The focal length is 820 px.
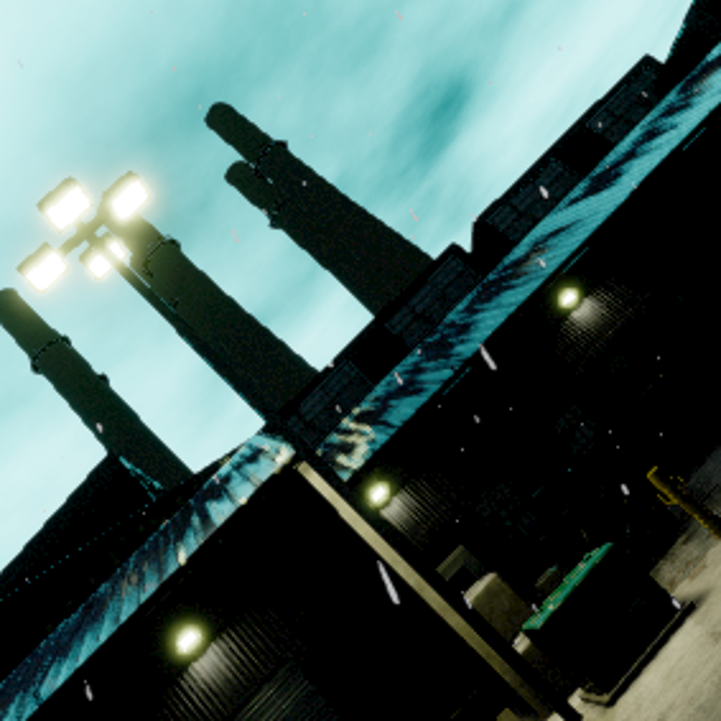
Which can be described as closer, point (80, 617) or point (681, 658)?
point (681, 658)

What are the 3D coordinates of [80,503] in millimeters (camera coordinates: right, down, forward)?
(-7484, 3725, 21104)

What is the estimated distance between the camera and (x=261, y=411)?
11.6 m

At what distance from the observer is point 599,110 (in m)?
34.5

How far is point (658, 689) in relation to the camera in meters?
8.68

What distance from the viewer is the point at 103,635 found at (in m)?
14.3

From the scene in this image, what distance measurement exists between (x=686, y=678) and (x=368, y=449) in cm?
1376

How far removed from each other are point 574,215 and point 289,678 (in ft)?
52.6

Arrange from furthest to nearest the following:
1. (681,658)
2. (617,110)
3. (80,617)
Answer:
(617,110)
(80,617)
(681,658)

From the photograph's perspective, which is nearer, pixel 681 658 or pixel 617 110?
pixel 681 658

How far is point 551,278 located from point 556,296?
6649 mm

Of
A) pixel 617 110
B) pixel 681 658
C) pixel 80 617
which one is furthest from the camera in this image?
pixel 617 110

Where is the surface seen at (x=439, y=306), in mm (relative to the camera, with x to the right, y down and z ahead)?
(2851, -2166, 31967)

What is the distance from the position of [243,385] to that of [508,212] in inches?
928

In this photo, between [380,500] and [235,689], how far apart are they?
868 centimetres

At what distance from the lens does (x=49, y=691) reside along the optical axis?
13.8 metres

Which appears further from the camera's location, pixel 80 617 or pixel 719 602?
pixel 80 617

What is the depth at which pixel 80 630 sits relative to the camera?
16659 millimetres

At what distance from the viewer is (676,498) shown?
1105 cm

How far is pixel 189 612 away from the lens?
64.8 ft

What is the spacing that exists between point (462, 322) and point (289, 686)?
11831mm

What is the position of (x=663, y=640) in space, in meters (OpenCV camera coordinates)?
(3.27, 3.06, 9.79)

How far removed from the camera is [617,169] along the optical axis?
88.4 ft
